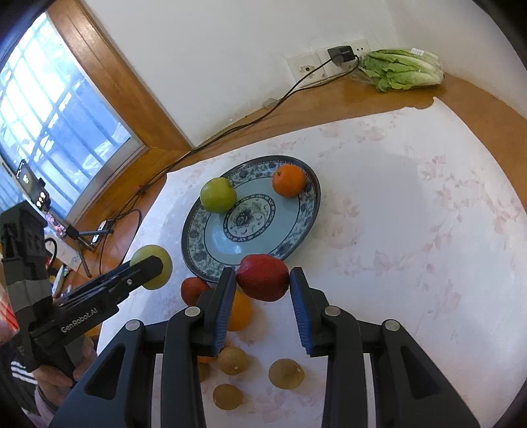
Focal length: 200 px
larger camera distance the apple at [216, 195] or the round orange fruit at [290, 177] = The apple.
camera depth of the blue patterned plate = 21.9 cm.
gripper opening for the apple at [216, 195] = 4.2 cm.
